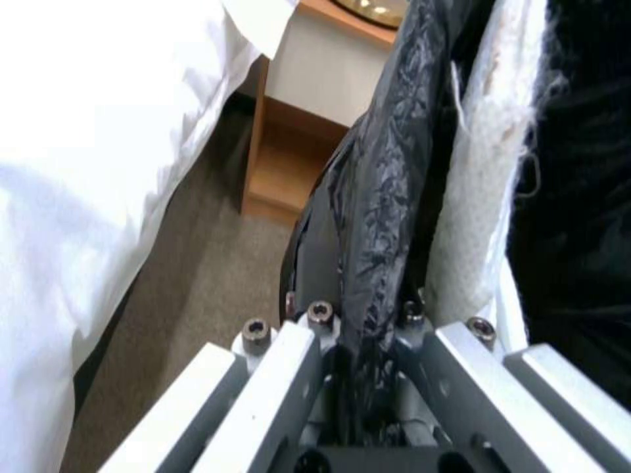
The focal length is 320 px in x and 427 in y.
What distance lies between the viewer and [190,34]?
0.32 meters

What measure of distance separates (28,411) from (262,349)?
4.72 inches

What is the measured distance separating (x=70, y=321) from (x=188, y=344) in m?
0.49

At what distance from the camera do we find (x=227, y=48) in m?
0.40

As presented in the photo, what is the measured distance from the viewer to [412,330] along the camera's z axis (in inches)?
3.77

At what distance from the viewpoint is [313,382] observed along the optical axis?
0.09 metres

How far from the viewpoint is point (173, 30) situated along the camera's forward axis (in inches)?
11.15

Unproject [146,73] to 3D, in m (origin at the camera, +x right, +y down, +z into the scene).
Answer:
(-0.121, -0.088, 0.232)

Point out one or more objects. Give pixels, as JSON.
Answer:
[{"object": "slipper", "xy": [481, 197]}, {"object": "black liner", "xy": [381, 171]}]

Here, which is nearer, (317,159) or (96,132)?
(96,132)

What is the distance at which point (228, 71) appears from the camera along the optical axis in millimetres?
432

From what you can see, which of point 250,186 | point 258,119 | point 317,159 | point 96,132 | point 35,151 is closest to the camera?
point 35,151

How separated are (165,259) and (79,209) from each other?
586 mm

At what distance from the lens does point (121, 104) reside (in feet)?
0.67

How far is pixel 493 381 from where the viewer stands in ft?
0.23

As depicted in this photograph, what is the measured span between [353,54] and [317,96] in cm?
9.8

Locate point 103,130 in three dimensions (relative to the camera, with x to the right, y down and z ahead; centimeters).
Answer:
(-12.0, -4.5, 18.3)

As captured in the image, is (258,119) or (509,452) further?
(258,119)
